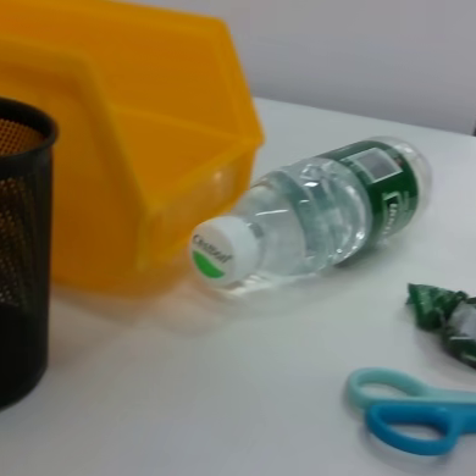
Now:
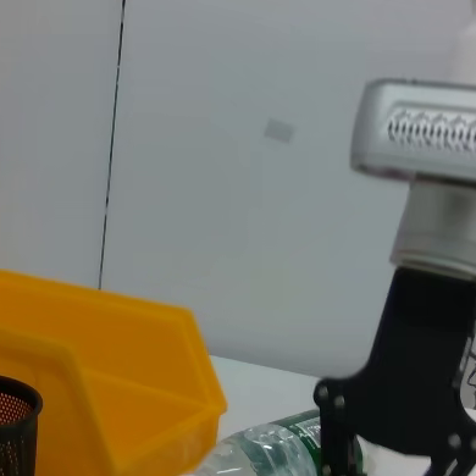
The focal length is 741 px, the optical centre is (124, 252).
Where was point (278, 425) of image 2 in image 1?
[326, 158]
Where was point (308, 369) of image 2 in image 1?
[328, 103]
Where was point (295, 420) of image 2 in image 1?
[345, 153]
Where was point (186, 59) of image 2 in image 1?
out of view
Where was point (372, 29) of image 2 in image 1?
out of view
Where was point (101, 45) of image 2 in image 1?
out of view
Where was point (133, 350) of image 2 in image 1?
[151, 74]
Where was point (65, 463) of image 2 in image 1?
[84, 203]
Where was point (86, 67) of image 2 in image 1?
out of view
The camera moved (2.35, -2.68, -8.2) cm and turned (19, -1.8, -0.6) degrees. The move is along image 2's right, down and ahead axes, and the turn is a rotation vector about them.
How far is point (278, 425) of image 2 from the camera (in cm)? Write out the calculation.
Match in image 1: (326, 158)
Lens distortion: small
With the camera's turn undone = (326, 158) rotated by (-19, 1.8, 0.6) degrees = (354, 409)
Disparity in x = 354 - 278 = 76 px
Pixels from centre = 354 - 124 = 230 px
Depth = (focal length * move right - pixels from centre * move ahead) / disparity = (741 * 2.35 - 230 * (-8.2)) / 76 = (1741.35 - (-1886)) / 76 = 3627.35 / 76 = 47.7 cm
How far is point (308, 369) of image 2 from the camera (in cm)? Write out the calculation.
Match in image 1: (328, 103)
Lens distortion: small
With the camera's turn undone = (328, 103) rotated by (-19, 1.8, 0.6) degrees = (351, 353)
Disparity in x = 351 - 308 = 43 px
Pixels from centre = 351 - 124 = 227 px
Depth = (focal length * move right - pixels from centre * move ahead) / disparity = (741 * 2.35 - 227 * (-8.2)) / 43 = (1741.35 - (-1861.4)) / 43 = 3602.75 / 43 = 83.8 cm
